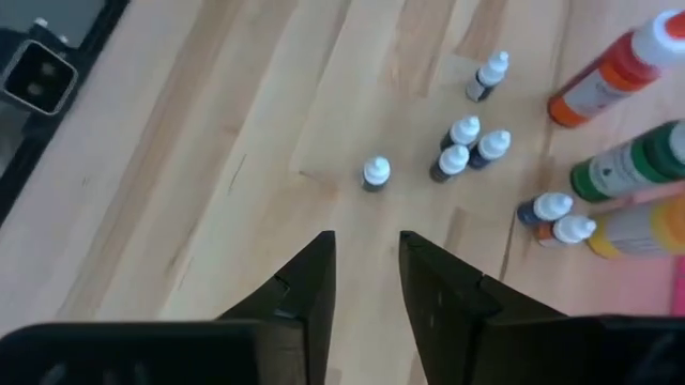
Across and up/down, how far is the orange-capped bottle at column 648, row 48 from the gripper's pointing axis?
0.167 m to the right and 0.063 m up
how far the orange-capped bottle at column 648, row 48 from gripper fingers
~0.216 m
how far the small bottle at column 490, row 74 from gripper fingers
~0.201 m
